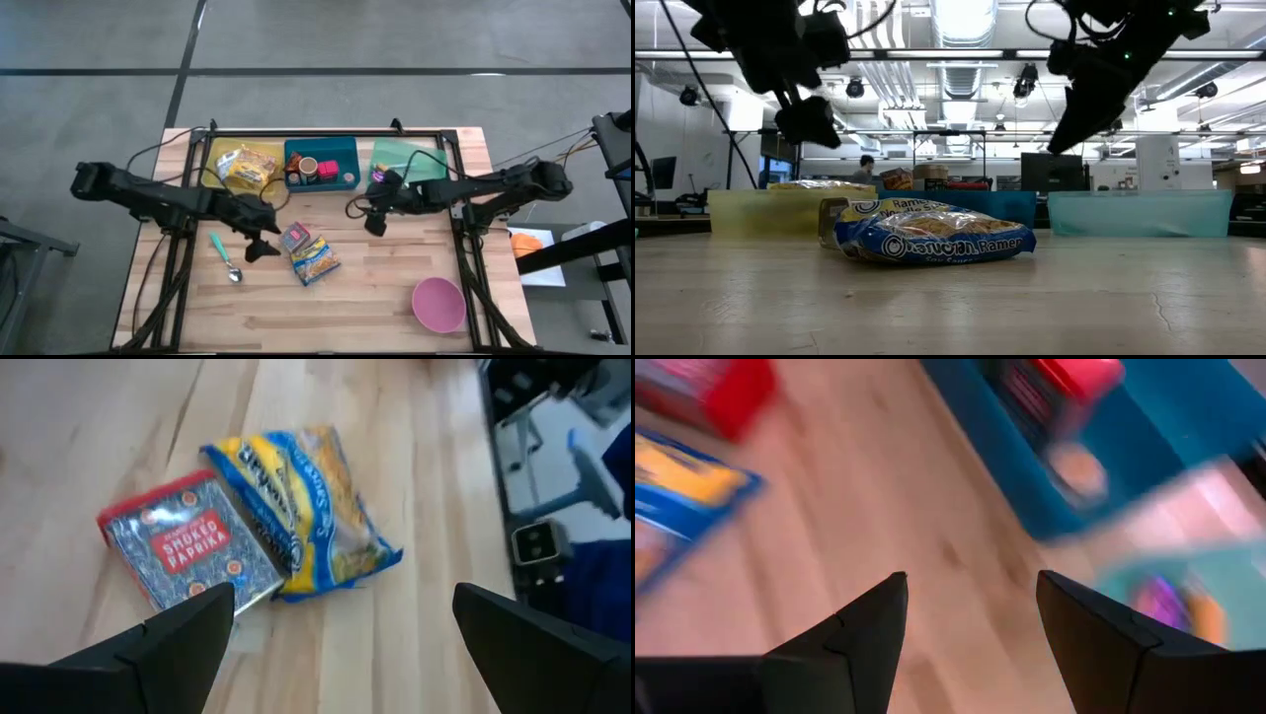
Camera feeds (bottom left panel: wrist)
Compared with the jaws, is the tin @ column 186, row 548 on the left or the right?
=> left
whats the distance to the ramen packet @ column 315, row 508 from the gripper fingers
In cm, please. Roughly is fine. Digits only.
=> 12
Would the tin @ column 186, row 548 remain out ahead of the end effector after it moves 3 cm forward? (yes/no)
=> yes
